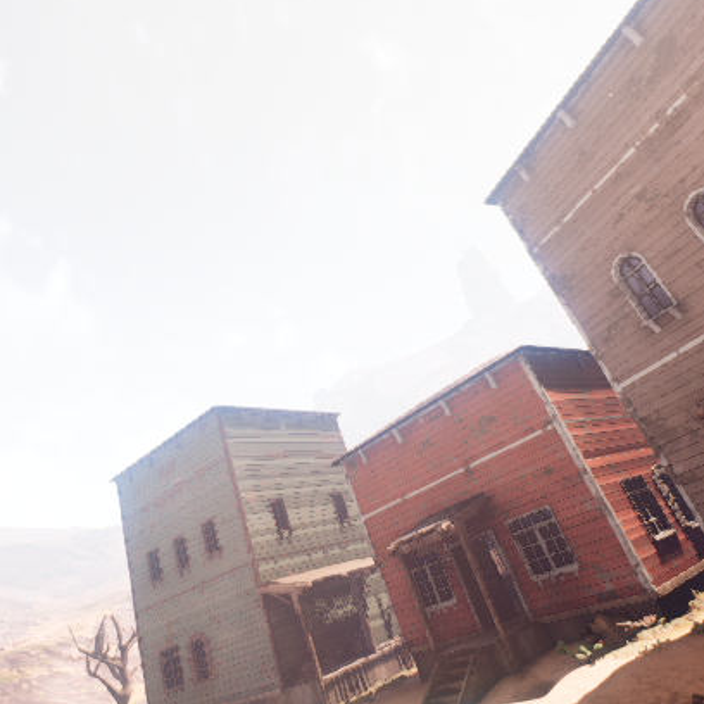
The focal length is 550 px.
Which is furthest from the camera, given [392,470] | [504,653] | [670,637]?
[392,470]

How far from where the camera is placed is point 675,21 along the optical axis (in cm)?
1116

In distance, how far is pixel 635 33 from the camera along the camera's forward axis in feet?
38.6

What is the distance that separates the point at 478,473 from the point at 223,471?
10491 millimetres

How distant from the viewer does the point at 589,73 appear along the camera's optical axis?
504 inches

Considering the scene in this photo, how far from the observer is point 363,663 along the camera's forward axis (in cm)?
2003

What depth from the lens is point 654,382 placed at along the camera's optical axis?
1302cm

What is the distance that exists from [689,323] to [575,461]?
4.42m

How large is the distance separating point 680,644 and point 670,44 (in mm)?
11486

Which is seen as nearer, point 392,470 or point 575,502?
point 575,502

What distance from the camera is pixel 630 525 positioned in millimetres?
14540

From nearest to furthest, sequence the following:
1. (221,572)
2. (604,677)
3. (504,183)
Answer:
(604,677) → (504,183) → (221,572)

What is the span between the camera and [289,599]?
21.2 m

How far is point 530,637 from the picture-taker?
582 inches

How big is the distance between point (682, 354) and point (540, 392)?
12.1 ft

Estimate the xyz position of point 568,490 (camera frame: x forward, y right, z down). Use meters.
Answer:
(14.92, 5.26, 3.39)

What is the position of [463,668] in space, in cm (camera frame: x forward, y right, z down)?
(1419, 248, 742)

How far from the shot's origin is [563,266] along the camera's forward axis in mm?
14549

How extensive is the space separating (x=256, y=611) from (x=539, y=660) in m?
10.2

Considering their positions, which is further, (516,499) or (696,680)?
(516,499)

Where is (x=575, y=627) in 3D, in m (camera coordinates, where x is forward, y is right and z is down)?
(14.91, 5.30, 6.64)

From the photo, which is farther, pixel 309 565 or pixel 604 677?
pixel 309 565

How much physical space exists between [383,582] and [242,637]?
5.95m
